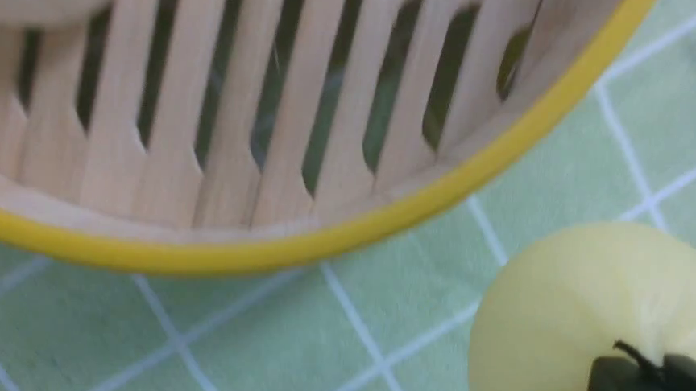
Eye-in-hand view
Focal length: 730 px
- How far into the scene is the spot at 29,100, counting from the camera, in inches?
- Its depth is about 6.9 inches.
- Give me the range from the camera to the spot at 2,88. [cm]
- The spot at 2,88 sits about 17.3 centimetres away.
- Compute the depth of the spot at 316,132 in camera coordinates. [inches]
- Depth: 7.6 inches.
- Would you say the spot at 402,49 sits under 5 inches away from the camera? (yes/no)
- No.
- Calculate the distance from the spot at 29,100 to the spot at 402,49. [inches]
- approx 3.7 inches
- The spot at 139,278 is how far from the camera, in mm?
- Depth: 213 millimetres.
